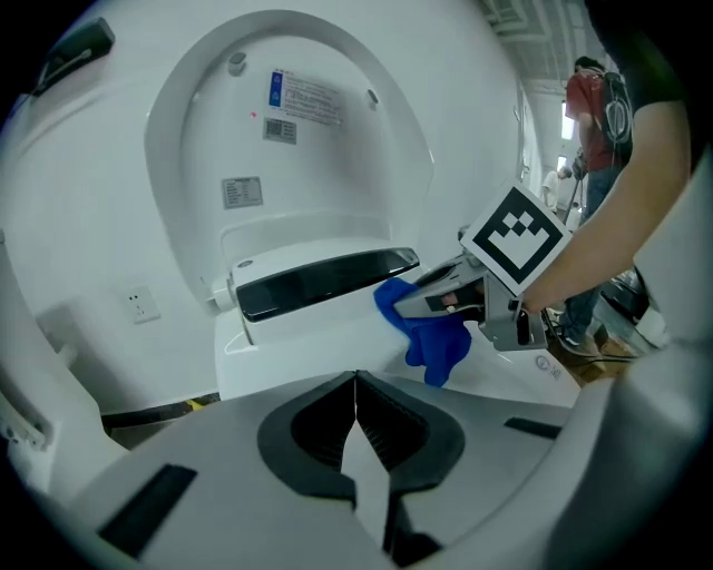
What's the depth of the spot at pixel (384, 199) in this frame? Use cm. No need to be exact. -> 32 cm
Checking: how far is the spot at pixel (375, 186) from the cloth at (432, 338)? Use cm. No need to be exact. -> 29 cm
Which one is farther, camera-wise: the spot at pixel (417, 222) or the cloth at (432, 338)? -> The spot at pixel (417, 222)
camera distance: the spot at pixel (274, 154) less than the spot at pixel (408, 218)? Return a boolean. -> True
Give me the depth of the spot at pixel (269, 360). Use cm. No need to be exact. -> 14 cm
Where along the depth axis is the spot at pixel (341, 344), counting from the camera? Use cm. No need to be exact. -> 18 cm
